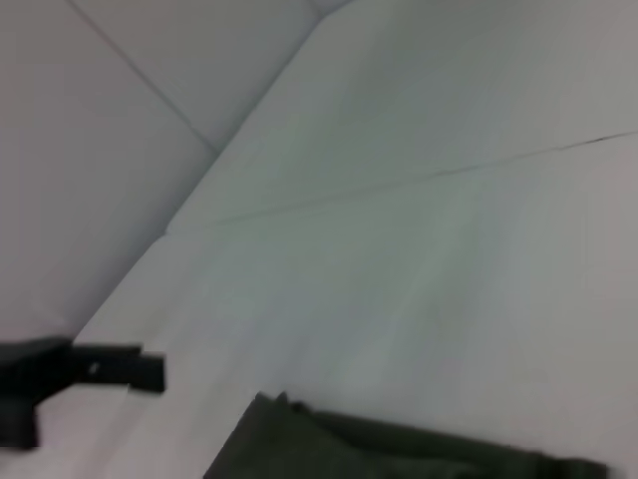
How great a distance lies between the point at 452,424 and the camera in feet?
1.128

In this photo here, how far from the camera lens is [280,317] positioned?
1.807 feet

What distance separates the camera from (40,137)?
0.904 metres

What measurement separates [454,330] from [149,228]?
71.7 centimetres

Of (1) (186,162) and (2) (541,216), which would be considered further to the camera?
(1) (186,162)

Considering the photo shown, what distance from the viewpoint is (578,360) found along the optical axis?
0.325m

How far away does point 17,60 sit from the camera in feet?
2.906

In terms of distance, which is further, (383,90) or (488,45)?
(383,90)

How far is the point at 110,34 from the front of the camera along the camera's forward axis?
3.189ft

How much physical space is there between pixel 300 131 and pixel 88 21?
38.8 cm

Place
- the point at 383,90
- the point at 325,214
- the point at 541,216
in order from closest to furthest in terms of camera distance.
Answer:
1. the point at 541,216
2. the point at 325,214
3. the point at 383,90

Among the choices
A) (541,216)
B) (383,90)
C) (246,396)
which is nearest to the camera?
(541,216)

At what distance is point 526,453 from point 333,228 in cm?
34.6

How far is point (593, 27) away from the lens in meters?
0.550

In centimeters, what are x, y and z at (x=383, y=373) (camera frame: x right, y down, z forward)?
(4.0, 8.9, 41.1)

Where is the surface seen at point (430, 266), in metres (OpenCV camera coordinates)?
(0.081, 0.019, 0.462)

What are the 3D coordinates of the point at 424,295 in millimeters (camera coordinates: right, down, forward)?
(73, 39, 443)

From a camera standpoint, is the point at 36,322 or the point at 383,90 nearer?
the point at 383,90

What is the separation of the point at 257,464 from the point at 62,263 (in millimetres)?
668

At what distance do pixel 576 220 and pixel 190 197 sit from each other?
28.43 inches

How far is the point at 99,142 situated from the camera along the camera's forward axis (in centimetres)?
95.8

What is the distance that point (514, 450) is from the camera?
29.7cm

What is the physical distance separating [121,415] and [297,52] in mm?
818
